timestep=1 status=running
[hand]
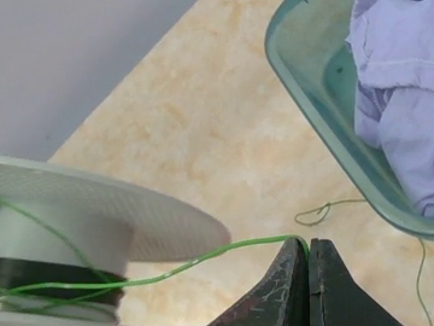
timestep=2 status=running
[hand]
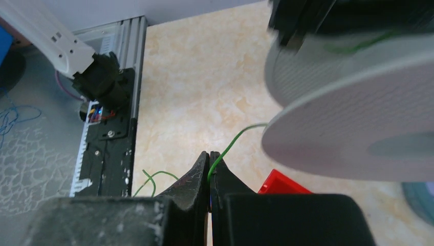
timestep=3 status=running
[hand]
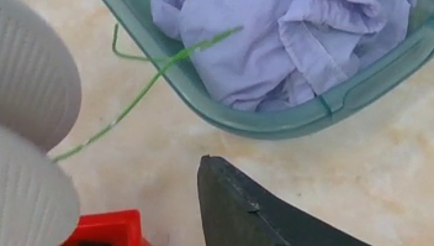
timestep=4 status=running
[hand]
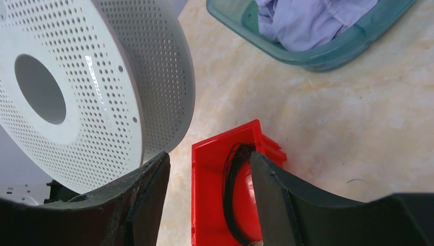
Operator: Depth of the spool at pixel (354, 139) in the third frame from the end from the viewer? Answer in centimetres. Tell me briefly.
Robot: Its depth is about 13cm.
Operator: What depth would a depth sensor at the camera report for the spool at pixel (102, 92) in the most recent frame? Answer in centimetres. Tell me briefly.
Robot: 13cm.
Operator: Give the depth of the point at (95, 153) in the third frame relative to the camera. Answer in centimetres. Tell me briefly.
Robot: Roughly 48cm.
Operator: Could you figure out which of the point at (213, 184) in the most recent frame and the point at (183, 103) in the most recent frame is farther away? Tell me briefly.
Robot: That's the point at (213, 184) in the most recent frame.
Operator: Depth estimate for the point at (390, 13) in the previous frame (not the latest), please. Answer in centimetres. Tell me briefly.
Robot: Roughly 47cm from the viewpoint.
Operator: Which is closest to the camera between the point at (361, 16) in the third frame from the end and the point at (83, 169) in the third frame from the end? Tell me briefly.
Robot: The nearer one is the point at (361, 16) in the third frame from the end.
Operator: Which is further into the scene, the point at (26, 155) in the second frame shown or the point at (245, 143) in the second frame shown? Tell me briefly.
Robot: The point at (26, 155) in the second frame shown, it's more distant.
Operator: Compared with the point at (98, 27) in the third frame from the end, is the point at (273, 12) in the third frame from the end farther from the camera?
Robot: No.
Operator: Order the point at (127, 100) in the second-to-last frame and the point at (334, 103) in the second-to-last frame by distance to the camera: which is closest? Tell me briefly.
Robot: The point at (334, 103) in the second-to-last frame is in front.
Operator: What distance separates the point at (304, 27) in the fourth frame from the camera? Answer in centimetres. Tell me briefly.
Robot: About 32cm from the camera.
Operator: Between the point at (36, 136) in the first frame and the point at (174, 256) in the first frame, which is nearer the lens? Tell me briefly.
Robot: The point at (174, 256) in the first frame is closer.
